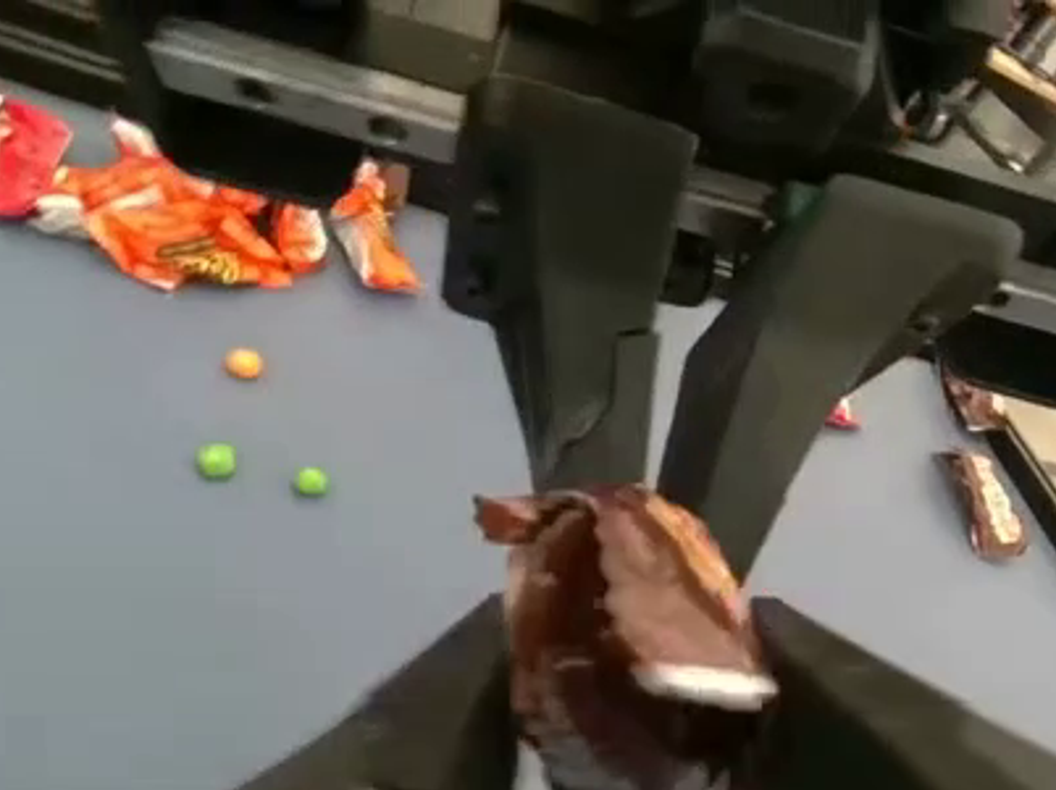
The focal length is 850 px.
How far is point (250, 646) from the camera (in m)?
0.295
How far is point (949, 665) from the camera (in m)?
0.460
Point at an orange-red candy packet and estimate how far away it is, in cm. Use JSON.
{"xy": [384, 271], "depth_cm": 44.3}
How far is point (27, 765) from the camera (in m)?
0.242
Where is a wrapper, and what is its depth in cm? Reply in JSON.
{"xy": [642, 683], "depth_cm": 7.8}
